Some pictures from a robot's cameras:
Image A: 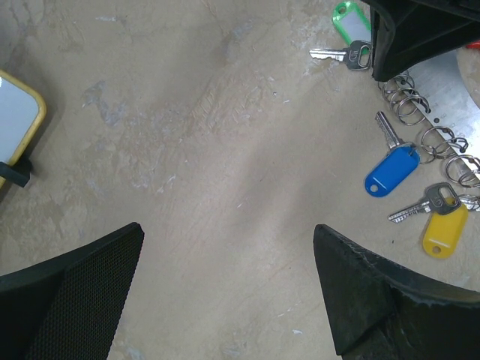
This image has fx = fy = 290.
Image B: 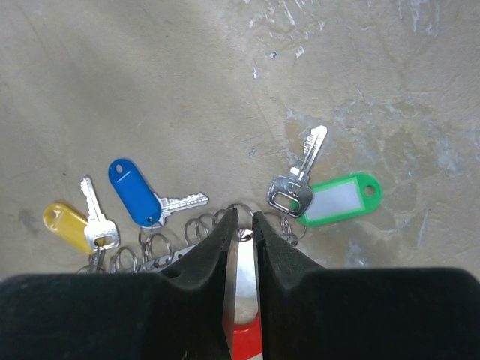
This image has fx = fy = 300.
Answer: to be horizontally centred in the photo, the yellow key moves right.
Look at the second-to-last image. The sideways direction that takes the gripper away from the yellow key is left.
